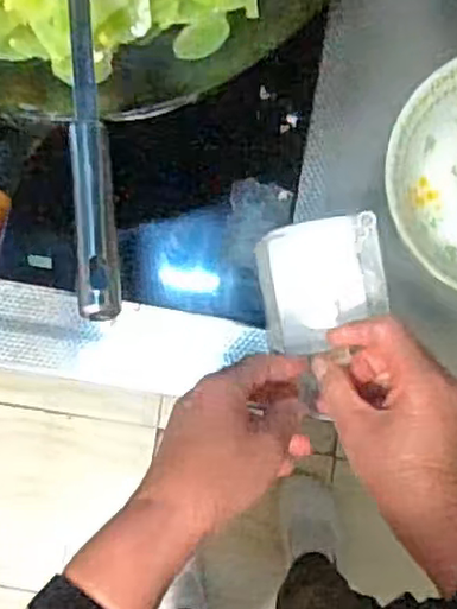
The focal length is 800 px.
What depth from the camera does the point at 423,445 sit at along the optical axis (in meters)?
0.45

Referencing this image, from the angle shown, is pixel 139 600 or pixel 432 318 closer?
pixel 139 600

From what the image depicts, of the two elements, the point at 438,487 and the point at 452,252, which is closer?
the point at 438,487

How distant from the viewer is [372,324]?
1.622 ft

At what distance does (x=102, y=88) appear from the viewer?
1.687 ft

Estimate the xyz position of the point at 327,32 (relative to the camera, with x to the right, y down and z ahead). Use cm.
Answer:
(7.0, -19.5, 59.4)

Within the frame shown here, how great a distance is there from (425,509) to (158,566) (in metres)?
0.16

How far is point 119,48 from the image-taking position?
51.8cm

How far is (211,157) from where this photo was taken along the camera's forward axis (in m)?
0.57

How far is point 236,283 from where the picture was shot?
573 millimetres

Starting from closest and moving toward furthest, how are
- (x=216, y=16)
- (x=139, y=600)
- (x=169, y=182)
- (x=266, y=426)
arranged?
(x=139, y=600) < (x=266, y=426) < (x=216, y=16) < (x=169, y=182)

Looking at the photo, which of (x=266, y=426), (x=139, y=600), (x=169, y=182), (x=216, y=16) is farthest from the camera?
(x=169, y=182)

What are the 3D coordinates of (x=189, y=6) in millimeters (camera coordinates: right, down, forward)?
(-25, -188, 519)

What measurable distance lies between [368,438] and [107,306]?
0.17 metres

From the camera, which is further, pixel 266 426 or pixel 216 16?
pixel 216 16

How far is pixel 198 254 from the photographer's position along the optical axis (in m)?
0.57

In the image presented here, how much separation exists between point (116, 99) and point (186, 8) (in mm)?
72

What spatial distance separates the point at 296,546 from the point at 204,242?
0.81 meters

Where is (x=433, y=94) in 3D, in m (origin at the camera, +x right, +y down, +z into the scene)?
(0.137, -0.140, 0.553)

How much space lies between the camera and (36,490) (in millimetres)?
1352

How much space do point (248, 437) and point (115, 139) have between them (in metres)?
0.24

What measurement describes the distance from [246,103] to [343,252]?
0.427 feet

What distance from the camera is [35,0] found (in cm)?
51.0
